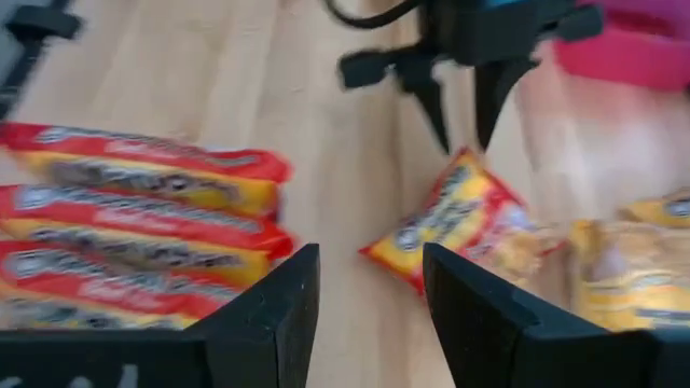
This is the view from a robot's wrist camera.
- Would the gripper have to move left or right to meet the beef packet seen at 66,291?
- Left for the beef packet seen at 66,291.
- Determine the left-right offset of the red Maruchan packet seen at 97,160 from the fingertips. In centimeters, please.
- 12.8 cm to the left or so.
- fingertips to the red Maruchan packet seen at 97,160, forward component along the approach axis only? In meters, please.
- It's 0.067 m.
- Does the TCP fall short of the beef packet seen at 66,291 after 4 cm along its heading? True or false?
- false
